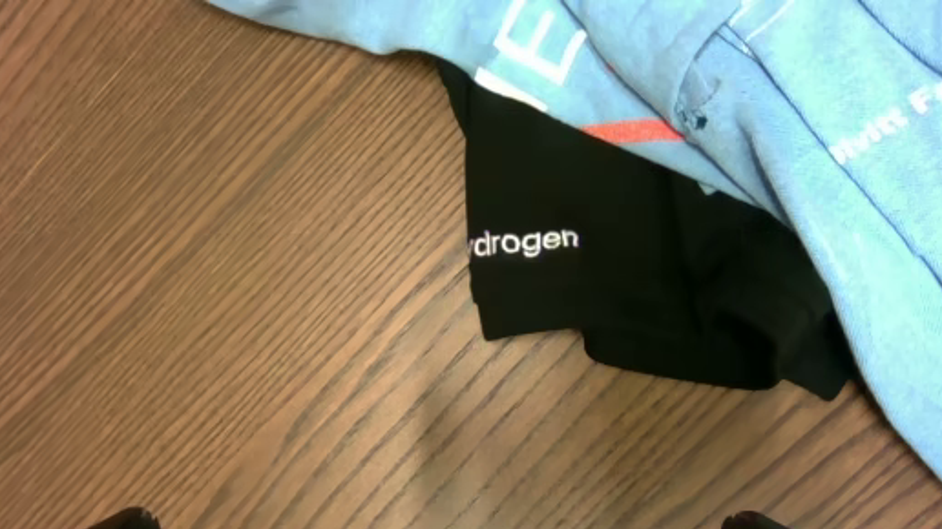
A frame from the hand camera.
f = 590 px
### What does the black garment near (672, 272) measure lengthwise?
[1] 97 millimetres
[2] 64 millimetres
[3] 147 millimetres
3

